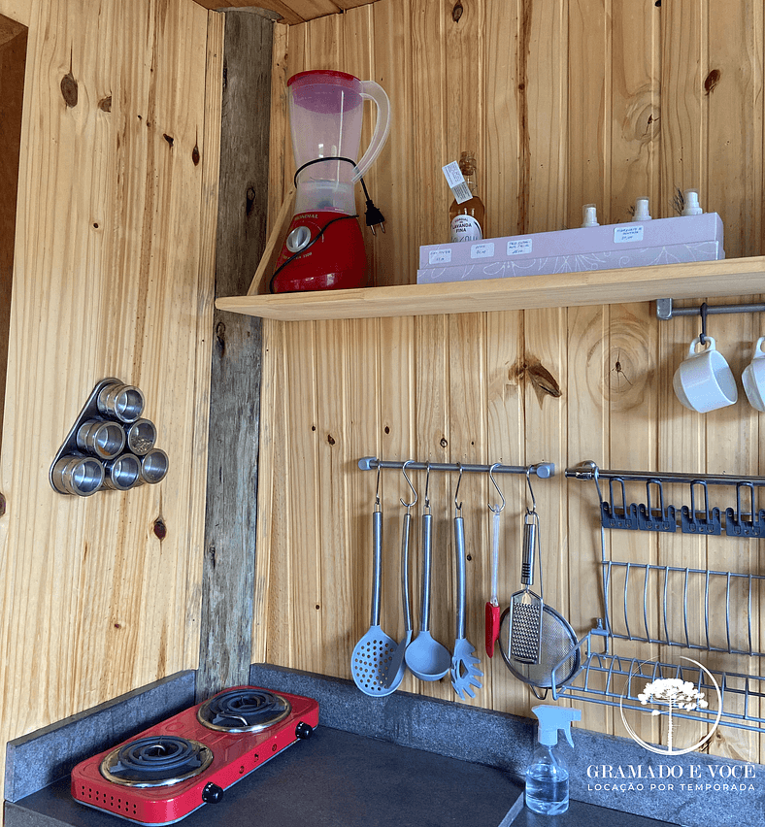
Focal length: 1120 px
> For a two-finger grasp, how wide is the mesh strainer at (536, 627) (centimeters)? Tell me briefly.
Around 11 centimeters, I'd say.
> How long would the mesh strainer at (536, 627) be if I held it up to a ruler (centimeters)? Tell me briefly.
About 36 centimeters, I think.
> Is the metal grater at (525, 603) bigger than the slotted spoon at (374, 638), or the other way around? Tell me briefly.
The slotted spoon, by longest dimension.
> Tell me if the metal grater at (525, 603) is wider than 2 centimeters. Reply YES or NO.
YES.
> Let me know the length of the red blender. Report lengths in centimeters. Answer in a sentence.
I'd put the red blender at 37 centimeters.
